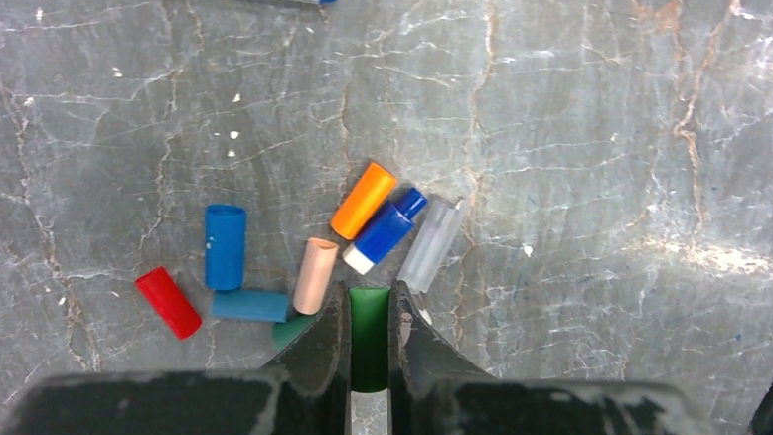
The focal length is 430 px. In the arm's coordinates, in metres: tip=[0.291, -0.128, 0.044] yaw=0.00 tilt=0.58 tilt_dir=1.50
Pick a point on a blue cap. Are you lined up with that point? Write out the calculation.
Blue cap: pixel (224, 215)
Going straight down, the gripper lands at: (369, 263)
Error right in the image: about -0.055 m
Error up in the image: about 0.022 m
Image right, in the arm's axes = (cos(yaw), sin(yaw)) = (cos(0.00), sin(0.00)) = (1.000, 0.000)
Image up, in the arm's axes = (-sin(yaw), cos(yaw)) = (0.000, 1.000)
Move = error right * image right + error up * image up = -0.055 * (1.000, 0.000) + 0.022 * (0.000, 1.000) = (-0.055, 0.022) m
Goal = tip + move = (0.291, -0.128) + (-0.055, 0.022) = (0.236, -0.106) m
Distance to move = sqrt((-0.055)^2 + 0.022^2) = 0.059 m
Lined up (within 0.02 m)? 0.059 >= 0.02, so no
